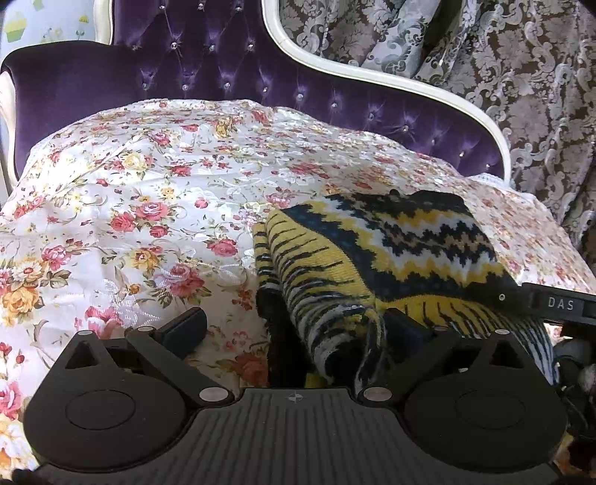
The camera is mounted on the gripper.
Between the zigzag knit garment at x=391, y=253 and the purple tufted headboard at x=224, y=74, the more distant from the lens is the purple tufted headboard.
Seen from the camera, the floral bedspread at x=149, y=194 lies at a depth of 21.1 cm.
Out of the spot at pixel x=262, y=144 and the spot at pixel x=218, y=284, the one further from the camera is the spot at pixel x=262, y=144.
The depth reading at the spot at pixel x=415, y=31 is 47.7 cm.
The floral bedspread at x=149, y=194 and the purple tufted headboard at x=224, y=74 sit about 53.2 cm from each other.
